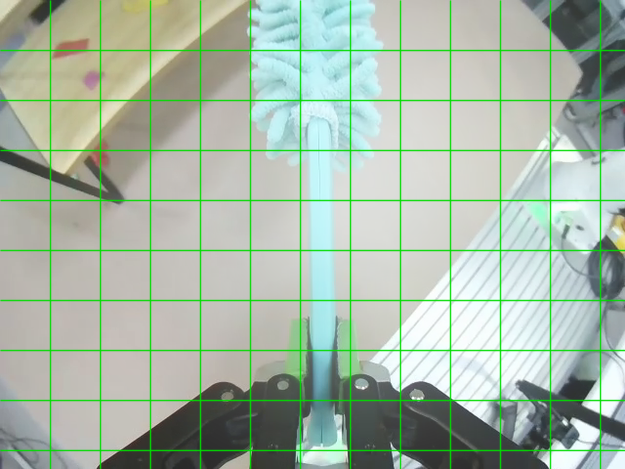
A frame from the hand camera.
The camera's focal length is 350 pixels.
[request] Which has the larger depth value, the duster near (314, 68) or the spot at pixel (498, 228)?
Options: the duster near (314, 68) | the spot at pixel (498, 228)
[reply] the spot at pixel (498, 228)
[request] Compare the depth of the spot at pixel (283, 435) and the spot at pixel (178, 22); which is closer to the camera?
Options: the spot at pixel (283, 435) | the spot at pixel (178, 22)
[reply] the spot at pixel (283, 435)
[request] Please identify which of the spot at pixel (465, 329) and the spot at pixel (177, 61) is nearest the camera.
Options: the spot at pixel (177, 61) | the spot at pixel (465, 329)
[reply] the spot at pixel (177, 61)
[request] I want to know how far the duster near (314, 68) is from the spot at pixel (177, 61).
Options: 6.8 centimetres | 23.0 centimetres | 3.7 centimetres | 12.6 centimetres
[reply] 23.0 centimetres
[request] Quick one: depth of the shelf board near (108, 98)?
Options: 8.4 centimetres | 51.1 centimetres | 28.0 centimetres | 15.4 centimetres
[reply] 28.0 centimetres
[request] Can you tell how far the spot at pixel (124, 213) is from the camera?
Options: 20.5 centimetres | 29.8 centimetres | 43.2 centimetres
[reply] 43.2 centimetres
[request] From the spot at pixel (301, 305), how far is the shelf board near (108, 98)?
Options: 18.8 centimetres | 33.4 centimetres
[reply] 33.4 centimetres
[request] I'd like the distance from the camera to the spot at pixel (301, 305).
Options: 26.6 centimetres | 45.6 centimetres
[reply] 45.6 centimetres
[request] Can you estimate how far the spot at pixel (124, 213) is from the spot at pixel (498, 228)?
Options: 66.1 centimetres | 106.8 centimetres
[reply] 66.1 centimetres
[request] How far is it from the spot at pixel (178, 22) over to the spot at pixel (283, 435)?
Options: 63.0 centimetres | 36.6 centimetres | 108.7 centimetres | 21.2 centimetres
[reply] 36.6 centimetres
